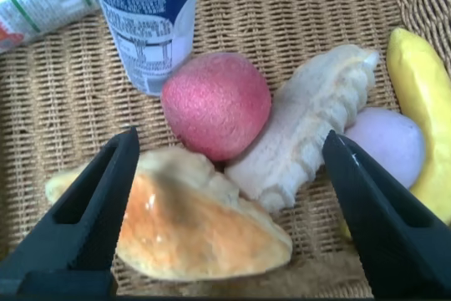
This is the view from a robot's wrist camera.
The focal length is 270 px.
The peach seen at (216, 97) — how wide is it in reality?
6.4 centimeters
Give the 3D distance separating the croissant seen at (321, 99) and the peach seen at (216, 97).
7.2 centimeters
Report the depth value at the peach seen at (216, 97).
15.5 centimeters
